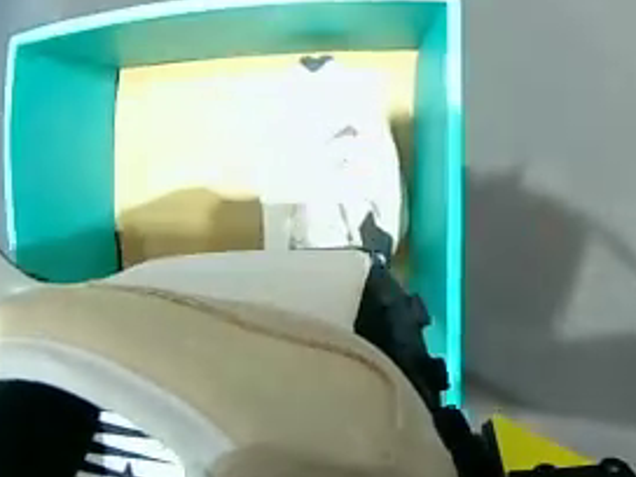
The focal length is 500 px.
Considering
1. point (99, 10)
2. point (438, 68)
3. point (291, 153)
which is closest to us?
point (438, 68)

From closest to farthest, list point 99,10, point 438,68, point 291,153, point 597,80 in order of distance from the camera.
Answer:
1. point 438,68
2. point 291,153
3. point 597,80
4. point 99,10

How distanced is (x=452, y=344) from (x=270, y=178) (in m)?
0.16

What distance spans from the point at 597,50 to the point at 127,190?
0.43 metres

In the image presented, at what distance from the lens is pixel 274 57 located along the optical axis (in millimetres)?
391

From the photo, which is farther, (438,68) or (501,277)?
(501,277)

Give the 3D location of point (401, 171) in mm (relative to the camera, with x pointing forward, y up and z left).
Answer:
(393, 54, -66)

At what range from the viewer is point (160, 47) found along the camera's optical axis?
1.137 feet

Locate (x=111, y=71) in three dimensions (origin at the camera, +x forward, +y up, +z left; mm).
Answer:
(400, 143, 194)

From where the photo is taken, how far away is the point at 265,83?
15.54 inches

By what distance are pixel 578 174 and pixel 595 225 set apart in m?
0.05

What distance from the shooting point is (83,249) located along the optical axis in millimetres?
378

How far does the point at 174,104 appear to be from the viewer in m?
0.41

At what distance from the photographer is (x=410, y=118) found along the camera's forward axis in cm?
38.4

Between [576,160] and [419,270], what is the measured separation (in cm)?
17.3

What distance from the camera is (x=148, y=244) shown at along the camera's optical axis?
0.43 metres

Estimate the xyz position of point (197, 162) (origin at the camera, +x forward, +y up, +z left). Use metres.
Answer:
(0.411, 0.063, 0.105)

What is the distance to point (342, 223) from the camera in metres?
0.33

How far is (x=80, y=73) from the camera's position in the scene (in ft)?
1.17

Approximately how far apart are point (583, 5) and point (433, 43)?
0.19 meters

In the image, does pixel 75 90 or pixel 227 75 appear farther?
pixel 227 75

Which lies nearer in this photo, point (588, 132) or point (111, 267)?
point (588, 132)

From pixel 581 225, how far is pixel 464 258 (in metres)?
0.11
